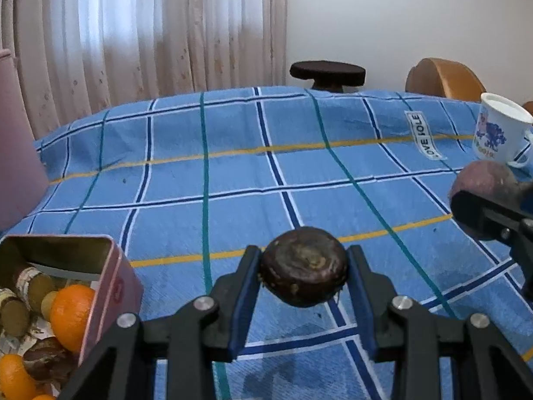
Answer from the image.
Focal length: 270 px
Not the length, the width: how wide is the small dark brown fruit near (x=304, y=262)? approx. 35 mm
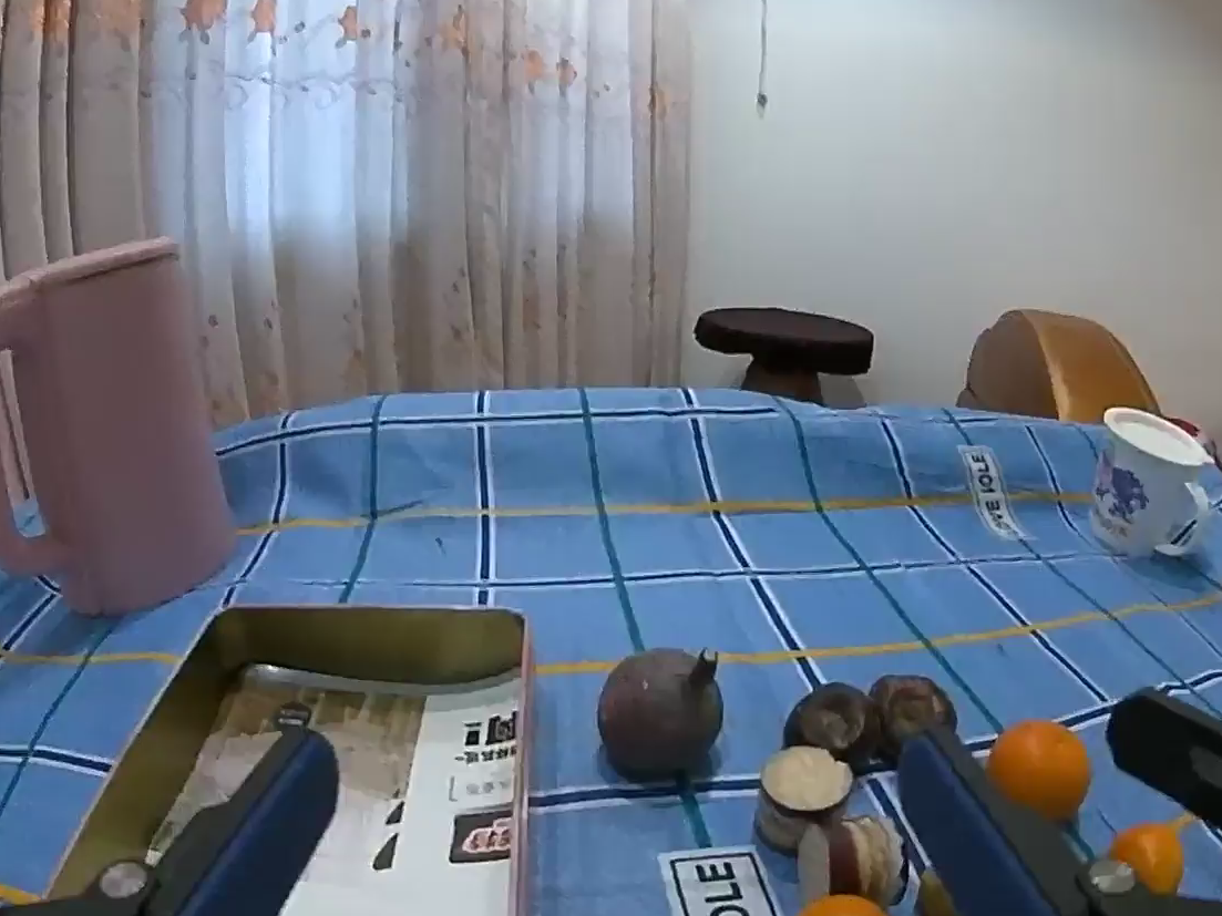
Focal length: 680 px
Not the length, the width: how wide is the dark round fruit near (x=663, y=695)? approx. 48 mm
